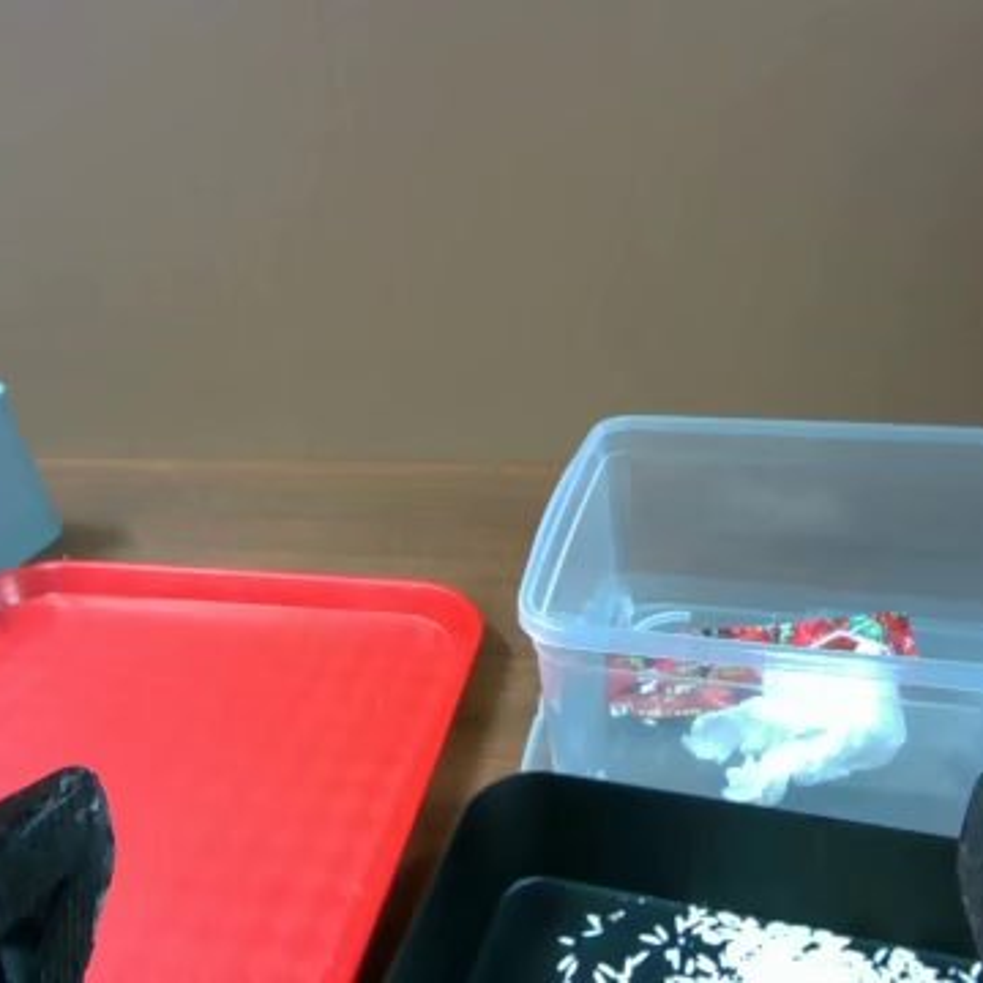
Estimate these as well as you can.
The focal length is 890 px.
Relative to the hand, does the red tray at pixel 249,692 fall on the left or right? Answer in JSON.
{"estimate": "left"}

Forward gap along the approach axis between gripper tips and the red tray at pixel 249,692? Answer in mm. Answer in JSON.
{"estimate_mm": 260}

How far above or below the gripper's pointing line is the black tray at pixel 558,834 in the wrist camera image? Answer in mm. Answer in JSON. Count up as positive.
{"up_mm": -161}

